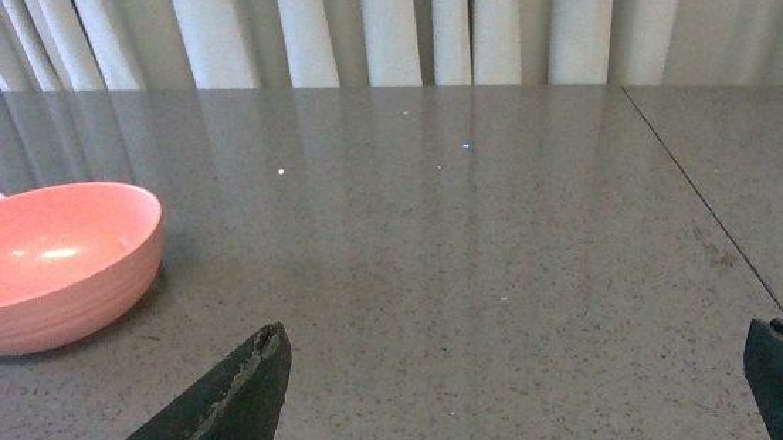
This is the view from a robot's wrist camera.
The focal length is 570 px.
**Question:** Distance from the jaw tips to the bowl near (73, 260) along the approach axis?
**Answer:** About 0.235 m, forward only.

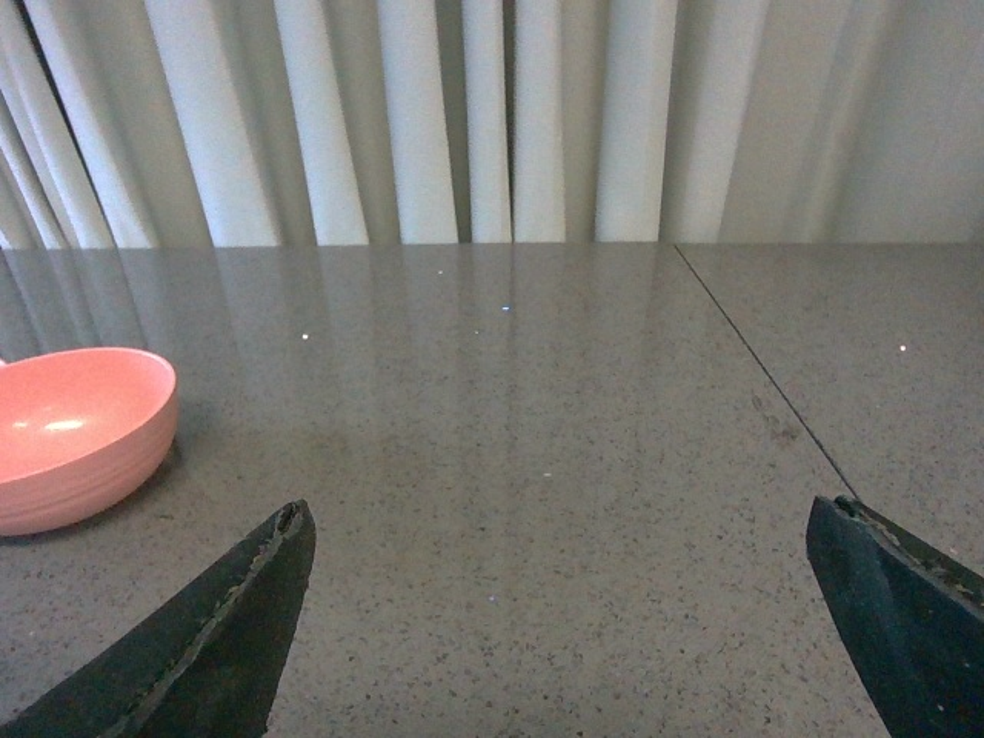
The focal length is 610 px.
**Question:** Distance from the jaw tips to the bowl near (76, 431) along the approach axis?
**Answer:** About 0.236 m, forward only.

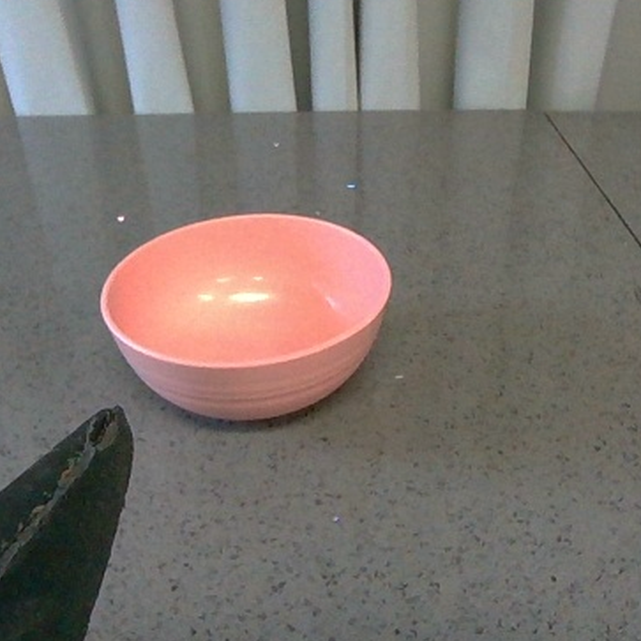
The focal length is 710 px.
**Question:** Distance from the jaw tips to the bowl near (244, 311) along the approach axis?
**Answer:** About 0.253 m, forward only.

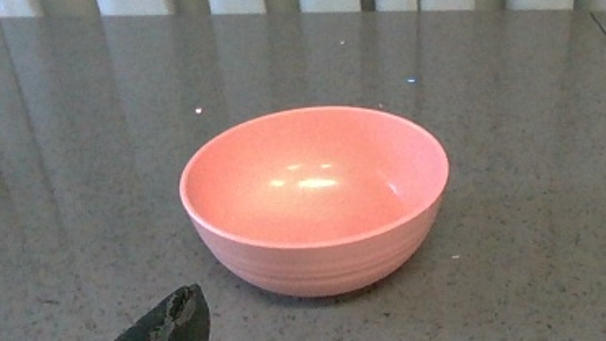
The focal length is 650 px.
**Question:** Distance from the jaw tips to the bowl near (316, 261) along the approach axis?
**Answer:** About 0.146 m, forward only.

